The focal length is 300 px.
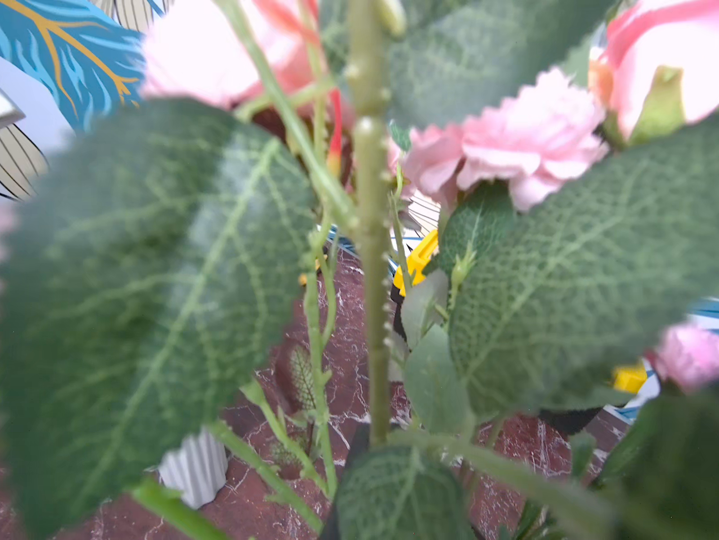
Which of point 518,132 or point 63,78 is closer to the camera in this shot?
point 518,132

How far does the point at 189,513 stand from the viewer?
8.7 cm

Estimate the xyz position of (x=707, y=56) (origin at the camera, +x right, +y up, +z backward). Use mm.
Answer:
(124, 71, -100)

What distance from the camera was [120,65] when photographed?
55.7 cm

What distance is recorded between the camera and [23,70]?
48.4cm

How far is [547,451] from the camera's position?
442 millimetres

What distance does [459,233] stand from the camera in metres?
0.125

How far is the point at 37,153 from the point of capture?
0.534m

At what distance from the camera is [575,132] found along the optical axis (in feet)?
0.318

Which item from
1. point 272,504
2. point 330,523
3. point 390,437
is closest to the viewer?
point 330,523

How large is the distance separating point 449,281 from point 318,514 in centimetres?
35.4

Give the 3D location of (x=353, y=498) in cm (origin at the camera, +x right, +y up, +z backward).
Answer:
(-0.1, -4.3, -6.1)

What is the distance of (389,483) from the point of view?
0.204ft

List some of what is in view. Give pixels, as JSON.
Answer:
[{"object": "thorny green stem", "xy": [370, 281]}]

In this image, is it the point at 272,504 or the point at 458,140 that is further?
the point at 272,504

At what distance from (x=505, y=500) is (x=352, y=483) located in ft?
1.441

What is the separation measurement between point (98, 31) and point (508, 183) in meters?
0.719

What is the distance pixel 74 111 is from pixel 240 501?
2.084ft
